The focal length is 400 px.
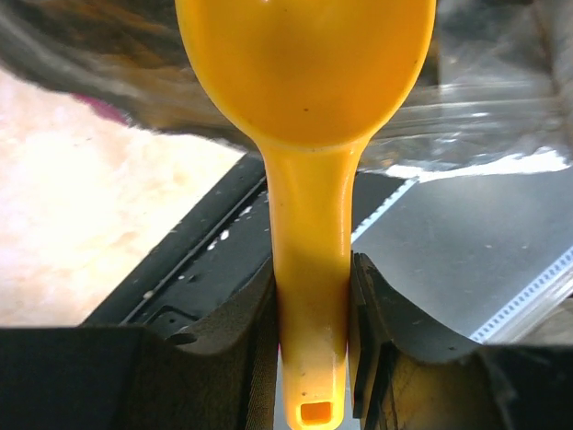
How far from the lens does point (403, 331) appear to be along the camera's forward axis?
8.1 centimetres

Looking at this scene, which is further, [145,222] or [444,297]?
[444,297]

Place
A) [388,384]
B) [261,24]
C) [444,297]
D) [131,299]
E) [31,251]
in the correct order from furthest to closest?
[444,297] → [131,299] → [31,251] → [261,24] → [388,384]

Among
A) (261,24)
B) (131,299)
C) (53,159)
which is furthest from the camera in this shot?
(131,299)

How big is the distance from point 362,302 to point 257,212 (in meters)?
0.302

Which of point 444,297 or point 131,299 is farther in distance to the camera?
point 444,297

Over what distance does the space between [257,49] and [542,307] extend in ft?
2.531

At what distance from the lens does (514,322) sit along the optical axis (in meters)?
0.663

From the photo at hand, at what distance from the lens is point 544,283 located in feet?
2.062

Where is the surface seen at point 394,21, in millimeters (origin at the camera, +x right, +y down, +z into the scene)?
(25, -44, 88)

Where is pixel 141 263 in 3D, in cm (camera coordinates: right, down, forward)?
(-13.9, 4.7, 39.4)

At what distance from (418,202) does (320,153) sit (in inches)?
15.09

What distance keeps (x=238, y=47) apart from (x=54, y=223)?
321 millimetres

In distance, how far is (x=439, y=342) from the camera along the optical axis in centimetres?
7.3

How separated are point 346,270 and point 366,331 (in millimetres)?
27

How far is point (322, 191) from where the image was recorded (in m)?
0.104

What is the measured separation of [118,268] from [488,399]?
397mm

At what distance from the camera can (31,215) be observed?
340 mm

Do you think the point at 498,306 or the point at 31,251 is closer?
the point at 31,251

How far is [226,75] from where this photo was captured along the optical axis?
0.298 feet

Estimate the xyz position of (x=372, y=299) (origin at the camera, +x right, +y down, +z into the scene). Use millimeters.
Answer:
(23, 22, 102)

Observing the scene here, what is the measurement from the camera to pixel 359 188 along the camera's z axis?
16.36 inches

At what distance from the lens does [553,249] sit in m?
0.586
